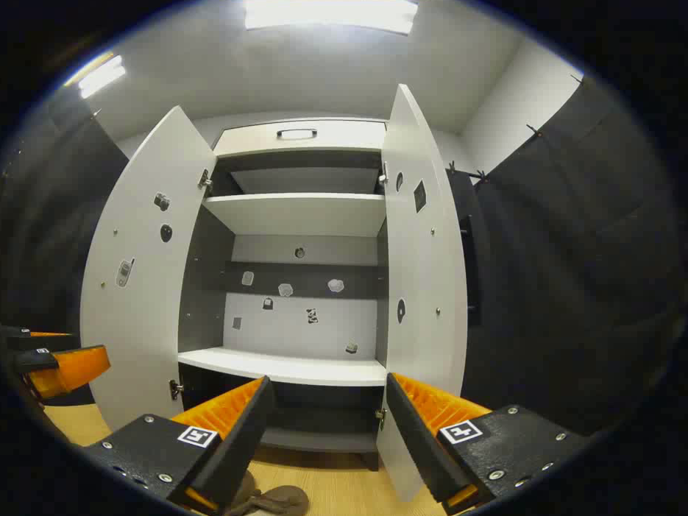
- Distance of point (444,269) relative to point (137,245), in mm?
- About 487mm.
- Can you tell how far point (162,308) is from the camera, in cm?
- About 37.3cm.
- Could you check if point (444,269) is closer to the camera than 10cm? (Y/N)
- N.
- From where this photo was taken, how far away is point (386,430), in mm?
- About 321mm.
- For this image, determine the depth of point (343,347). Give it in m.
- About 0.701m.
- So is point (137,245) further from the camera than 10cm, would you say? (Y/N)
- Y.
